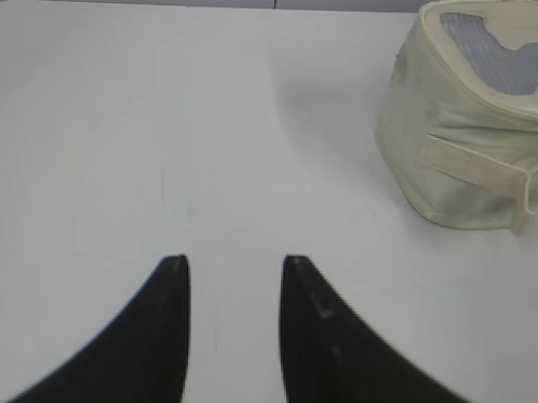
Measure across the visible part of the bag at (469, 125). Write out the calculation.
Physical size ≈ 19.6 cm
Opposite edges: (469, 0), (469, 230)
Apparent size = 230 - 0 = 230 px
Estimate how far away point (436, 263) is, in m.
0.429
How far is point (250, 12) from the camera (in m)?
0.721
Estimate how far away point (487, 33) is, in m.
0.427
